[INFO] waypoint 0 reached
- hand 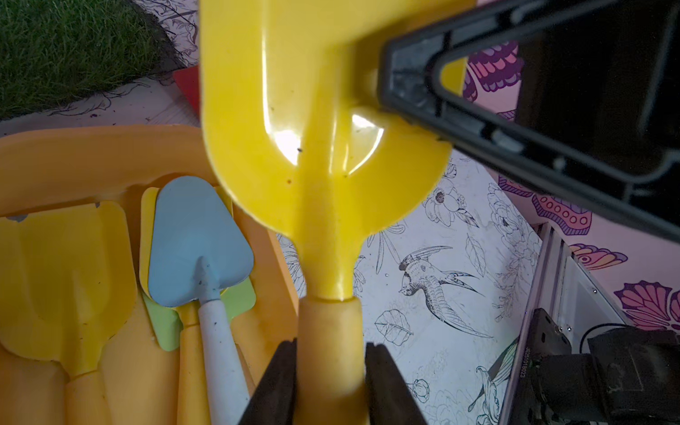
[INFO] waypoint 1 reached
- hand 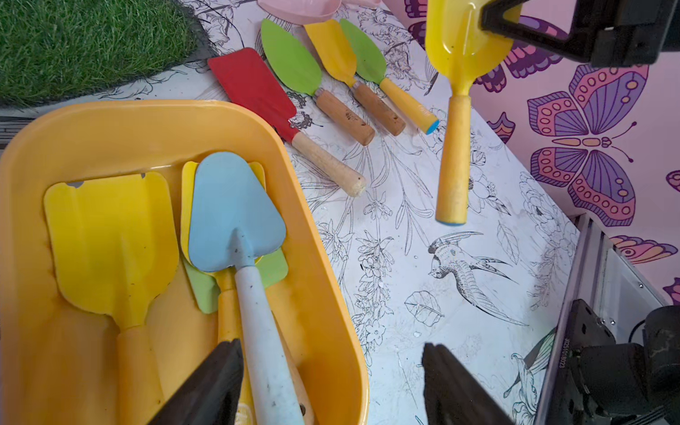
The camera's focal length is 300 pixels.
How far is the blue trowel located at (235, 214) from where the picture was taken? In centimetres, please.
23.7cm
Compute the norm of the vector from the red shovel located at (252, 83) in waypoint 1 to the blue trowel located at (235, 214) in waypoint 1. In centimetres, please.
15.0cm
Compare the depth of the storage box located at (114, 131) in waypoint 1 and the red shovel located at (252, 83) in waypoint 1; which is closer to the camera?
the storage box
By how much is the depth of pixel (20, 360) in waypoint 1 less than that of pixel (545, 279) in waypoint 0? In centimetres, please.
37.6cm
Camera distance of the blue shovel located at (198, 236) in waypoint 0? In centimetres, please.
22.9cm
